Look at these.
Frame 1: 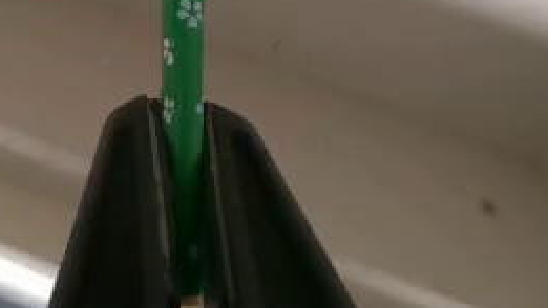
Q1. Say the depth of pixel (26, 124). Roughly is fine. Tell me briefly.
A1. Looks like 24cm.

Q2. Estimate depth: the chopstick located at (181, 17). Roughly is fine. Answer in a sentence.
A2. It's about 12cm away.

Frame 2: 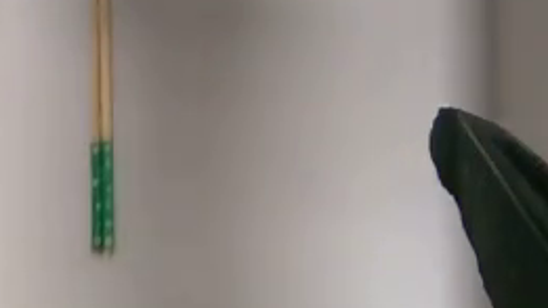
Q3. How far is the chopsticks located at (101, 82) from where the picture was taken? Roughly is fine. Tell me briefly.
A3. Estimated at 43cm.

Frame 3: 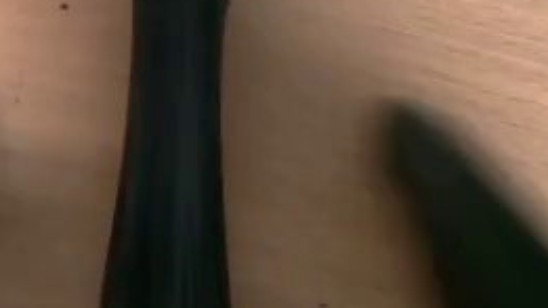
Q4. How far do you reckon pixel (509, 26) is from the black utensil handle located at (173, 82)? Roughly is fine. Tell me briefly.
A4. Around 8cm.

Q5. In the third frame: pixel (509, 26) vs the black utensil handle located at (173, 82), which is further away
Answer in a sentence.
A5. Pixel (509, 26) is deeper.

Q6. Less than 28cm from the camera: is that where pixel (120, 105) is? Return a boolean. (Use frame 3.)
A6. True

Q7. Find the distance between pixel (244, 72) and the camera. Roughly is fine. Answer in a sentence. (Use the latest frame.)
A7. It's about 14cm away.

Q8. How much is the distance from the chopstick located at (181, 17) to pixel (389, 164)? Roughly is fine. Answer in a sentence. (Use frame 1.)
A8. The distance is about 21cm.

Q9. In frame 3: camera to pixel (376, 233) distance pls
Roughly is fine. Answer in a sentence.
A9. That's 14cm.

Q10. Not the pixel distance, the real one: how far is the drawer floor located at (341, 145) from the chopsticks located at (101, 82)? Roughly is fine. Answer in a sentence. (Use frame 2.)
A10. They're about 15cm apart.

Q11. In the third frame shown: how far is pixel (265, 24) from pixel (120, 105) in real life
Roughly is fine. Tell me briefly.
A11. About 4cm.

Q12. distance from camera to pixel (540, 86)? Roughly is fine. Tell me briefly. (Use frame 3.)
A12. 15cm.

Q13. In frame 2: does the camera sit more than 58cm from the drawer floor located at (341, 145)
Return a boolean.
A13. False

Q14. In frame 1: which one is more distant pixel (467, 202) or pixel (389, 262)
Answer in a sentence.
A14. Pixel (467, 202), it's more distant.

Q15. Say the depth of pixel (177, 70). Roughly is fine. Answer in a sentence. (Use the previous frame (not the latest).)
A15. It's about 43cm away.

